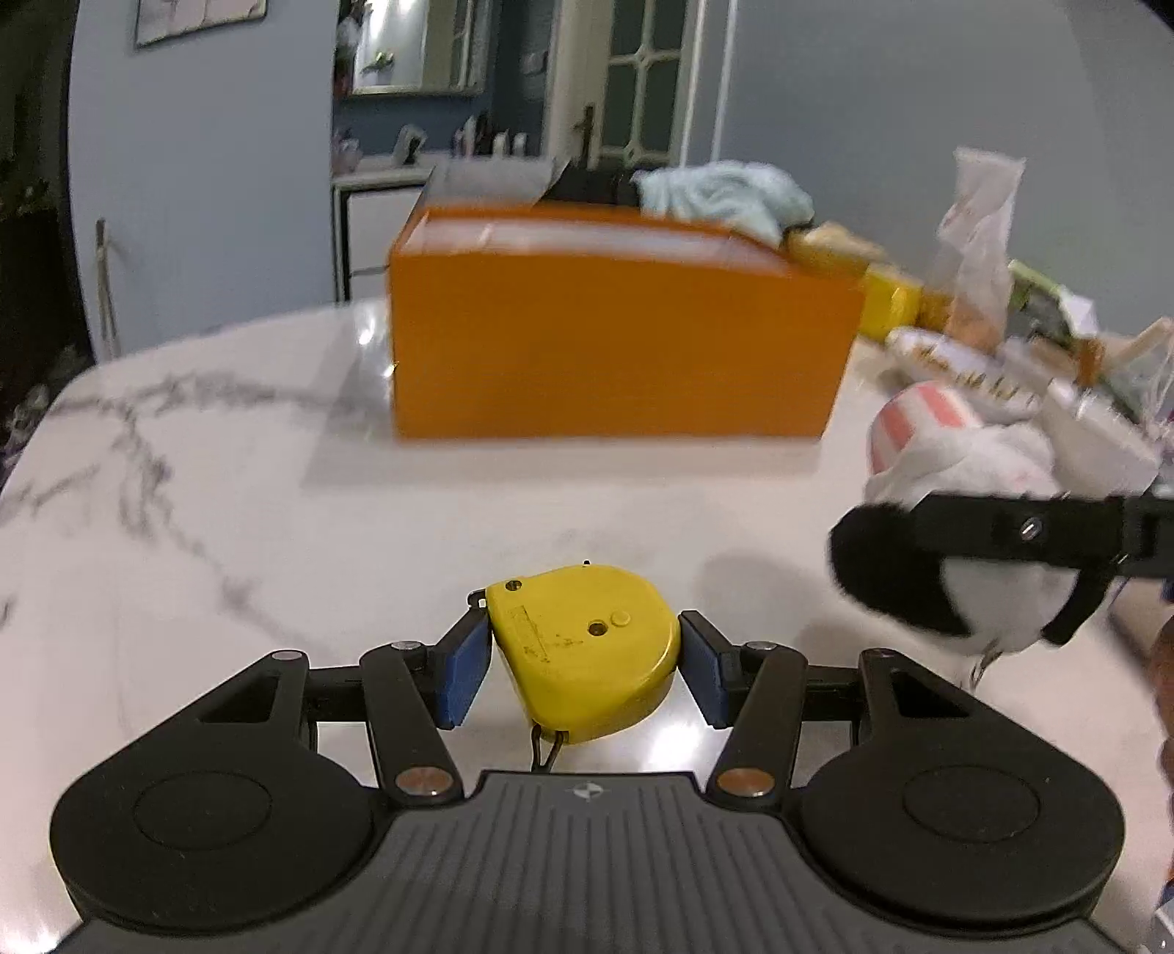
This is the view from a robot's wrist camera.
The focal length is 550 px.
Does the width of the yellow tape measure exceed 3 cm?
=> Yes.
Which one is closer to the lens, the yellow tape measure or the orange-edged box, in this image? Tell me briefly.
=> Going with the yellow tape measure.
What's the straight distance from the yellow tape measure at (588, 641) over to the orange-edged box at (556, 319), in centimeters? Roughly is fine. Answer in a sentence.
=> My estimate is 20 cm.
